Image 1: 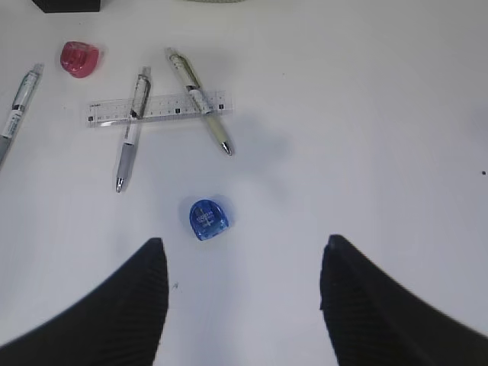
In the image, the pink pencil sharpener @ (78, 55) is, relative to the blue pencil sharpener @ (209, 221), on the left.
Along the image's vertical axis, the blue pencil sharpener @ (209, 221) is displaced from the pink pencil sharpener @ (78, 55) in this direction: down.
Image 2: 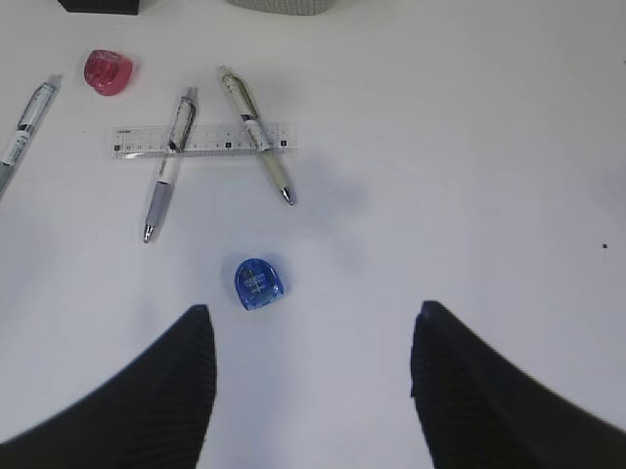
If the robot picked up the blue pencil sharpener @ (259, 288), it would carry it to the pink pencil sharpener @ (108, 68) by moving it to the left in the frame.
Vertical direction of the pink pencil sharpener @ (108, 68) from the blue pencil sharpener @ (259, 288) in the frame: up
